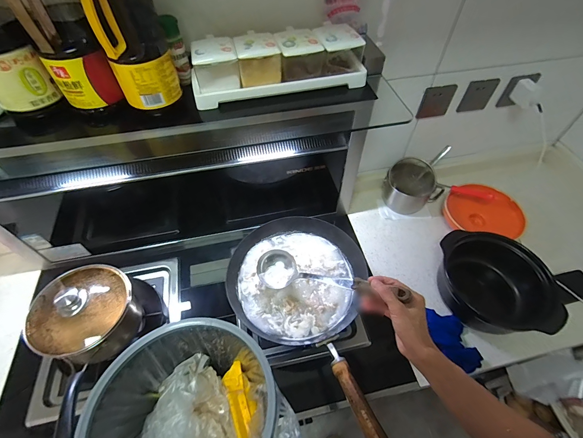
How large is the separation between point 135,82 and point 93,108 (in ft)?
0.337

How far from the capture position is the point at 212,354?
1.759 feet

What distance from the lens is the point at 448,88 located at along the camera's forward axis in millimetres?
757

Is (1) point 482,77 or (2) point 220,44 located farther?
(1) point 482,77

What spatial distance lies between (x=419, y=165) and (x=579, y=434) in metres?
1.035

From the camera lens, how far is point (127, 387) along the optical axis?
0.451 m

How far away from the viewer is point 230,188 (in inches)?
37.06

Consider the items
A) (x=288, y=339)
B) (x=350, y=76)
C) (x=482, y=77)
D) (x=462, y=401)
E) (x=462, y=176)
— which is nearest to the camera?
(x=462, y=401)

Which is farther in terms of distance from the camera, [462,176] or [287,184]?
[462,176]

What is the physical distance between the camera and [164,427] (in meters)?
0.474

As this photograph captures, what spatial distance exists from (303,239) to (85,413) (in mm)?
535

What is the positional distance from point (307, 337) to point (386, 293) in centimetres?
24.4

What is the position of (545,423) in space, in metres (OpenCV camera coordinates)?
(0.967, 0.778, 1.120)

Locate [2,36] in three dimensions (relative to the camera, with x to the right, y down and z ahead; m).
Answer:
(-0.400, -0.252, 0.408)

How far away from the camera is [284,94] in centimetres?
53.9

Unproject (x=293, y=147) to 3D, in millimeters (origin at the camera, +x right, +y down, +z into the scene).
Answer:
(5, -176, 729)

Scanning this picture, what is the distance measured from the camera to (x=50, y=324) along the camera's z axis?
0.569m

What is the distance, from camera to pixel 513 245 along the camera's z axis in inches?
29.02

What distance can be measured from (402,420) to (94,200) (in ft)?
4.694

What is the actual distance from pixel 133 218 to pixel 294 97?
648mm

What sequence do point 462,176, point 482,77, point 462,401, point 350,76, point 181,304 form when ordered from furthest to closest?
point 181,304 > point 462,176 > point 482,77 > point 350,76 > point 462,401

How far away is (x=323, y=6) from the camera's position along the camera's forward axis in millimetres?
548

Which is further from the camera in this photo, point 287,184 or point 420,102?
point 287,184
